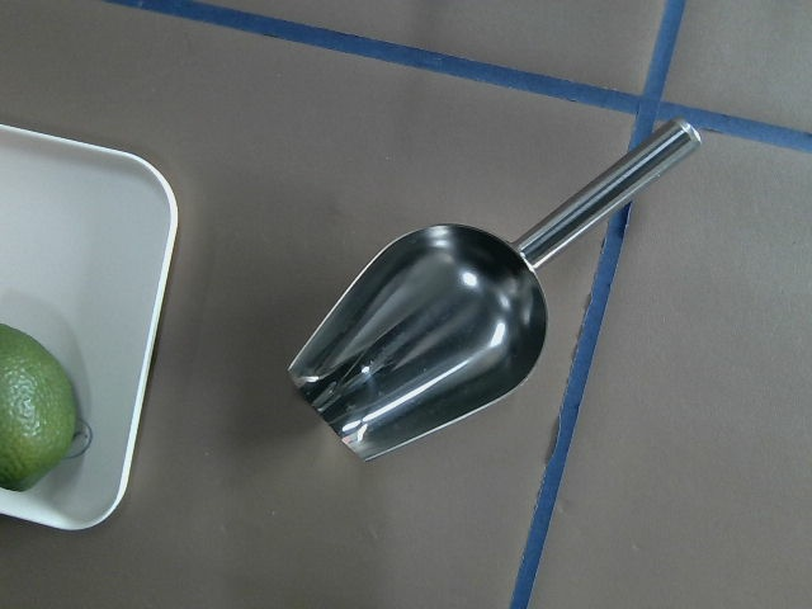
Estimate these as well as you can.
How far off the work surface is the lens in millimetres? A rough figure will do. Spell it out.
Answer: three hundred thirty-four millimetres
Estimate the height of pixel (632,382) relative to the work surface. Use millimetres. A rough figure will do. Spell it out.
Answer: zero millimetres
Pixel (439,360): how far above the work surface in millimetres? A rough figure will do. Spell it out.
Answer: twenty-eight millimetres
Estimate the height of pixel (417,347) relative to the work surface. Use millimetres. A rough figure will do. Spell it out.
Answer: twenty-eight millimetres
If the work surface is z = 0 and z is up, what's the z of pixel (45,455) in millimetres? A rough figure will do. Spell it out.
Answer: forty-two millimetres
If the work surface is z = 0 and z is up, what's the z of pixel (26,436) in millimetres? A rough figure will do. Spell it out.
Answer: fifty millimetres
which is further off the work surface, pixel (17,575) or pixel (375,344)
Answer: pixel (375,344)
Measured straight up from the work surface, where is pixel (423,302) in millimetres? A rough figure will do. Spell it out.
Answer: twenty-nine millimetres
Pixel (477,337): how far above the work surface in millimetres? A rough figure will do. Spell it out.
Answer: thirty millimetres
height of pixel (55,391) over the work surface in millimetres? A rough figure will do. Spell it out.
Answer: thirty-one millimetres
